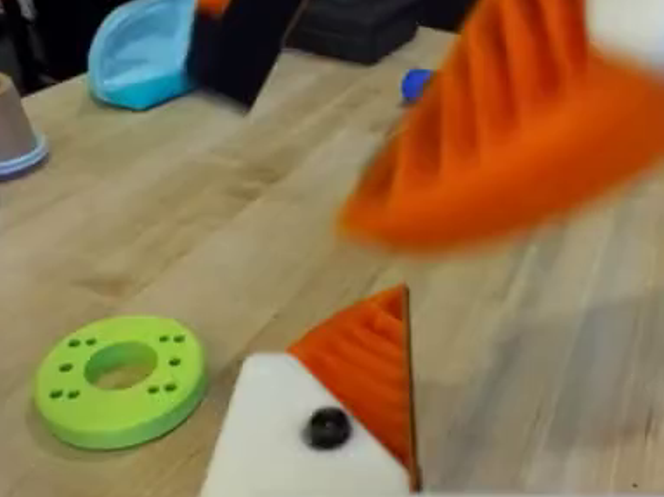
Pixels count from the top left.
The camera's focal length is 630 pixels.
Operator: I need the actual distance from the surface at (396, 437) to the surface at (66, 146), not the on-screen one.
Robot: My estimate is 54.5 cm.
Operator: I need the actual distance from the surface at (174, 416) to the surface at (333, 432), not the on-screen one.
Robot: My estimate is 20.8 cm.
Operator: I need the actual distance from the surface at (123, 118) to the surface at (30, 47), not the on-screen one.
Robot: My estimate is 230.7 cm.
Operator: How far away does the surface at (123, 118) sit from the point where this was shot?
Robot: 67.0 cm from the camera.
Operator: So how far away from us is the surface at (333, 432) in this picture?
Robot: The depth is 15.8 cm.
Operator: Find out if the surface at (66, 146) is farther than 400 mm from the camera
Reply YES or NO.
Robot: YES
